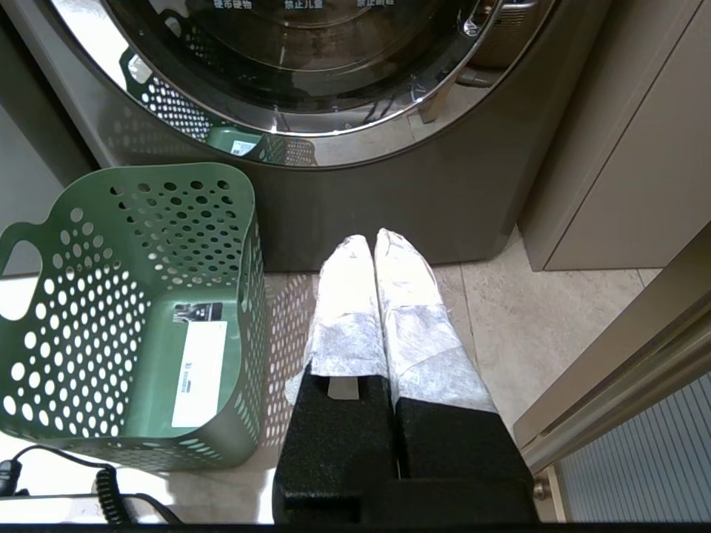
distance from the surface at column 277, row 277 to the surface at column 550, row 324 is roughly 509 mm
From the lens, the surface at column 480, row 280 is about 912 mm away.
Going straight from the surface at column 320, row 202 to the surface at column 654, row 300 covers 475 mm.
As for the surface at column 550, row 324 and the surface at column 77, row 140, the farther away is the surface at column 550, row 324.
